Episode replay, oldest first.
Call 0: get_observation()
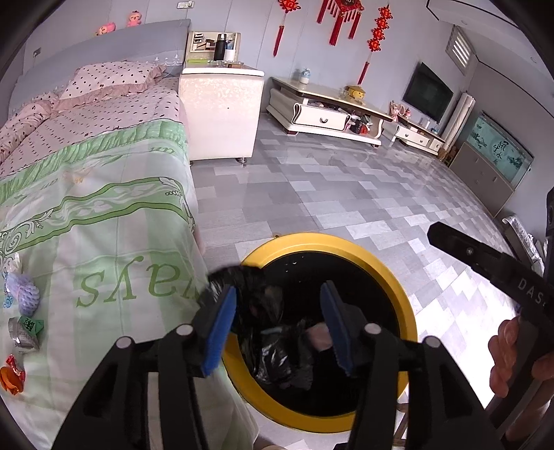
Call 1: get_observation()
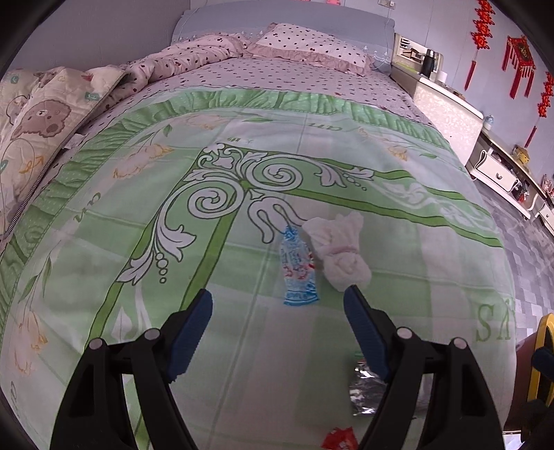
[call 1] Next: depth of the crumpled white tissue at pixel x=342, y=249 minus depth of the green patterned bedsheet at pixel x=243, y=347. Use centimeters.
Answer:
2.8 cm.
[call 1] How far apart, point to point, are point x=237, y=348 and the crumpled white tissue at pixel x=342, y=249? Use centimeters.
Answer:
11.8 cm.
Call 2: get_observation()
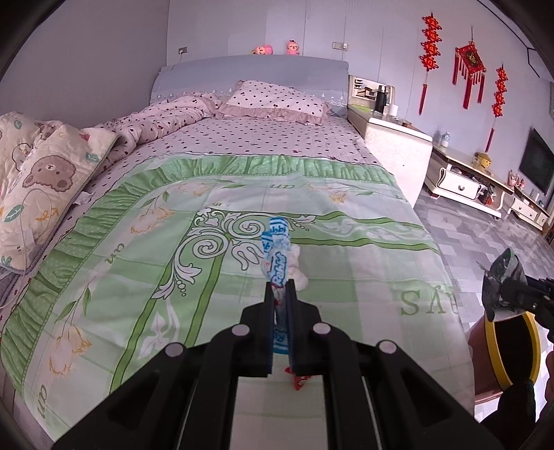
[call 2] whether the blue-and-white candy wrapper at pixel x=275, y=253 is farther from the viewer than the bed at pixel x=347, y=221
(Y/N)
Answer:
N.
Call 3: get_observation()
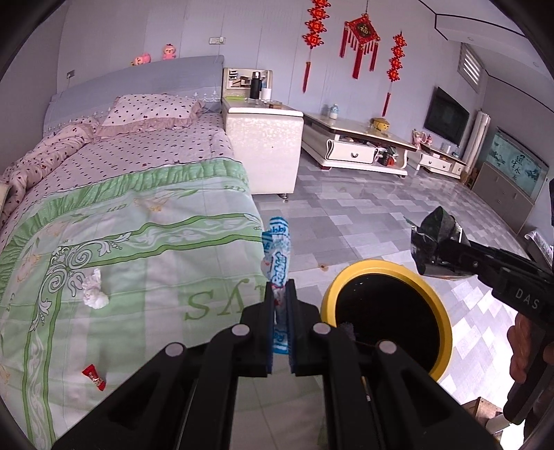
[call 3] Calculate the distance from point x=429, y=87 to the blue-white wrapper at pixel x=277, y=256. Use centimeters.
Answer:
392.4 cm.
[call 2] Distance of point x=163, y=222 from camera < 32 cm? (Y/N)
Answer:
N.
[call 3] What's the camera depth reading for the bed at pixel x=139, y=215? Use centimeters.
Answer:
46.0 cm.
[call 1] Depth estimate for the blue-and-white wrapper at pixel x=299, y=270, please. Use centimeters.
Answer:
18.0 cm.
